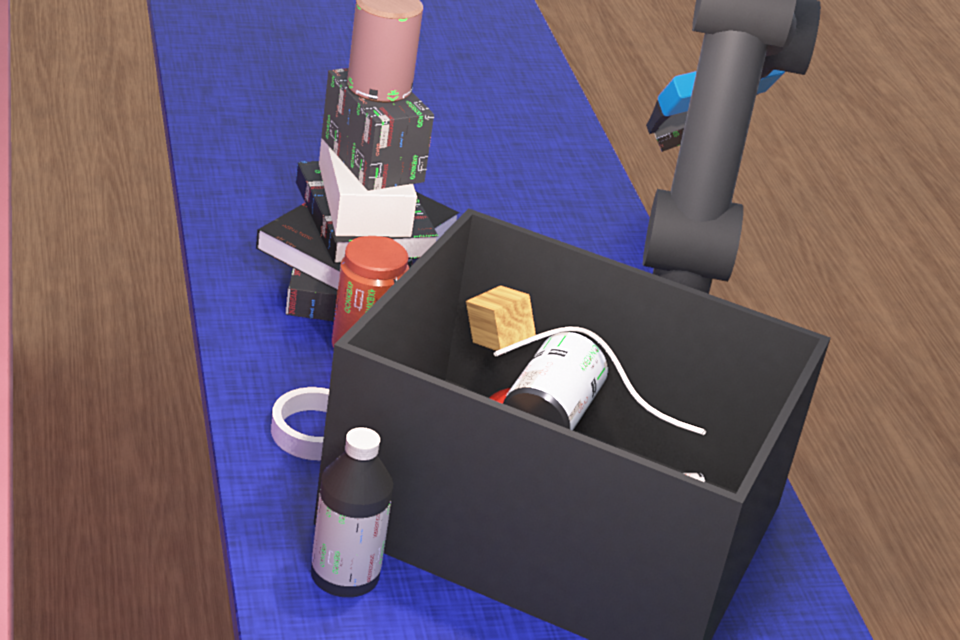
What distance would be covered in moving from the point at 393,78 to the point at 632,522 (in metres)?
0.635

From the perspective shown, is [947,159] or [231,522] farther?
[947,159]

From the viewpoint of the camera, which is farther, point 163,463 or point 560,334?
point 163,463

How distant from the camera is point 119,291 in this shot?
3.555 metres

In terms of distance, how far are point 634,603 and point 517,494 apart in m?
0.148

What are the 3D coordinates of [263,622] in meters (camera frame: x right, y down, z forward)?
(-0.200, 0.279, 1.653)

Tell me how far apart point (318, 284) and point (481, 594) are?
0.487 m

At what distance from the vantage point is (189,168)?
2.299 m

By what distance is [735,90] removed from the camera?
74.17 inches

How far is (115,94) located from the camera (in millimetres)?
4208

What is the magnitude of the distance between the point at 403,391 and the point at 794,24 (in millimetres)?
692

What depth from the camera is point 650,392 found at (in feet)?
6.204

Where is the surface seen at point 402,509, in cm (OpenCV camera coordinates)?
(-7.4, 18.2, 171.4)

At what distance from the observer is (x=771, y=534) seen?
73.26 inches

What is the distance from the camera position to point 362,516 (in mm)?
1639

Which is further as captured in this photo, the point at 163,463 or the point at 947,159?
the point at 947,159

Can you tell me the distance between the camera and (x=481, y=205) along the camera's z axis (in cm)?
232.6
